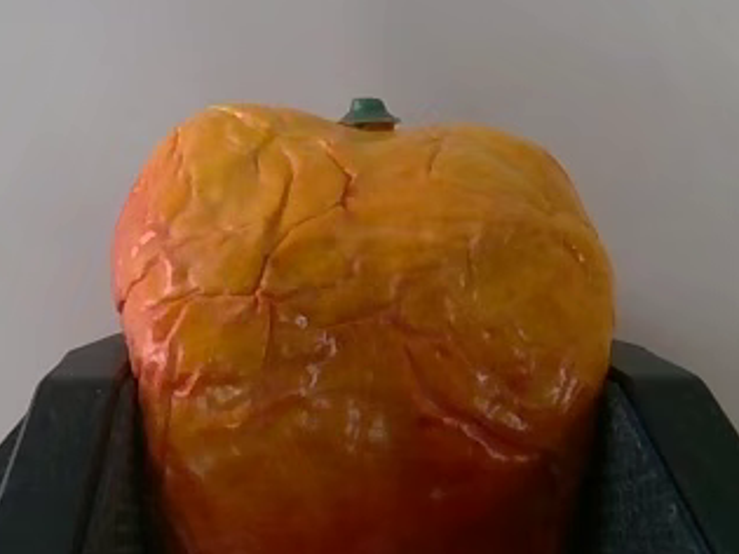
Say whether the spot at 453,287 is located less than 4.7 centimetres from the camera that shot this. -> No.
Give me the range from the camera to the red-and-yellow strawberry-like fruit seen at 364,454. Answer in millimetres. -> That's 73 millimetres.
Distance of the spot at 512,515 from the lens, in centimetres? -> Roughly 8 centimetres.
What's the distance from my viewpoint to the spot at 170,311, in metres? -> I'd estimate 0.08 metres.
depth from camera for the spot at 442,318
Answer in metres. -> The depth is 0.07 metres.
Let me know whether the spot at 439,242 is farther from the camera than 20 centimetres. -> No.
